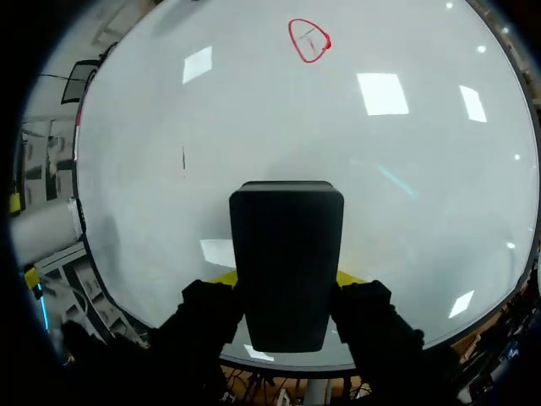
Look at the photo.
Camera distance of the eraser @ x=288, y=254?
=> 76 mm
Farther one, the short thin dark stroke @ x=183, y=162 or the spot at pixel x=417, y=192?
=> the short thin dark stroke @ x=183, y=162
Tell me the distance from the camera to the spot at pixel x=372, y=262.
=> 101 mm
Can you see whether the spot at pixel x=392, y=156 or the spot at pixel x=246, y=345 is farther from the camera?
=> the spot at pixel x=246, y=345
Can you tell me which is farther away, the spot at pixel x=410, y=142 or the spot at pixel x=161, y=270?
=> the spot at pixel x=161, y=270
